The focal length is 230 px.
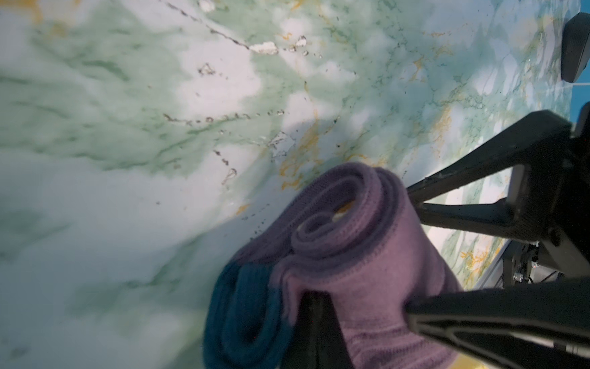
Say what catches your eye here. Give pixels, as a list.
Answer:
- socks (356, 260)

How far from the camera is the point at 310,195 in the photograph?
101mm

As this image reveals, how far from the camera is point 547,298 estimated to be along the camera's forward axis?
57 mm

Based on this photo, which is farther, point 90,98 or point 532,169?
point 532,169

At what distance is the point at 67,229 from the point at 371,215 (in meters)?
0.09

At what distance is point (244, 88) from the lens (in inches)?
3.33

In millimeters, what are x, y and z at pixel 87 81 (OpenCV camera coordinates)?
(-55, -26, 64)

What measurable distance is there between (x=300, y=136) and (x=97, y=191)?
6.9 centimetres

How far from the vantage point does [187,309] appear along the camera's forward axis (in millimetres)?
88

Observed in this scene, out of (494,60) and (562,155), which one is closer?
(562,155)

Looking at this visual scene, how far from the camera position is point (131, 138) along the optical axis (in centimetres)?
7.1

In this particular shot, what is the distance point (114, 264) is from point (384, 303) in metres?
0.09

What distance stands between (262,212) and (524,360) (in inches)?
3.99

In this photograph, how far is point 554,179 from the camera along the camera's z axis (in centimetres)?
9.6

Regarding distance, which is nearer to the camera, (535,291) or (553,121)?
(535,291)

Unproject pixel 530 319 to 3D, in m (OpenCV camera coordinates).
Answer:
(0.064, 0.034, 0.058)

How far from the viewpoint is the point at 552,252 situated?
0.363ft

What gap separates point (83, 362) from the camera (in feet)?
0.25
